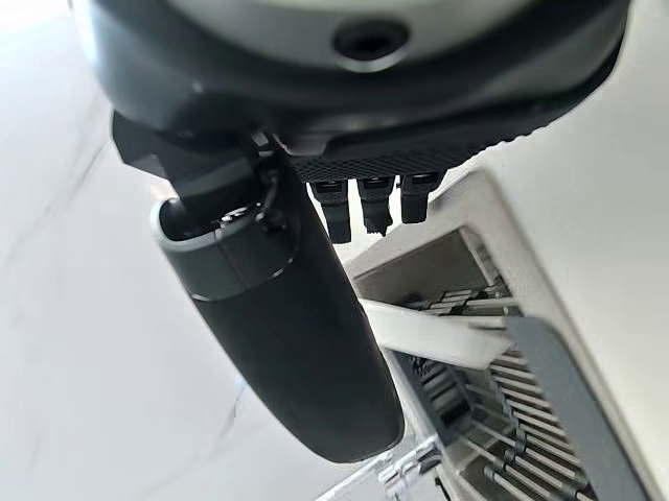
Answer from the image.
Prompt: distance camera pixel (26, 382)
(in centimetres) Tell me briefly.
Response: It's about 48.1 cm away.

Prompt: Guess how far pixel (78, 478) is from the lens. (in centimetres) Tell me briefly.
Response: Somewhere near 47.7 cm.

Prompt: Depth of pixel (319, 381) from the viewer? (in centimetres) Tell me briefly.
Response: 6.3 cm or so.

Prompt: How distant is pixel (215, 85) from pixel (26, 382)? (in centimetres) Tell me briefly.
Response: Approximately 66.8 cm.

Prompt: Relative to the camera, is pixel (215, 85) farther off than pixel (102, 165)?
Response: no

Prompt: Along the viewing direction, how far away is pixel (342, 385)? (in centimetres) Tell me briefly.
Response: 6.5 cm.

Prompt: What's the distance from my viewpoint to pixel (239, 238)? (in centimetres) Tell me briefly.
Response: Estimated at 5.2 cm.

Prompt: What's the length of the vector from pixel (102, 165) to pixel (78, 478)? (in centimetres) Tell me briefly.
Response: 50.0 cm

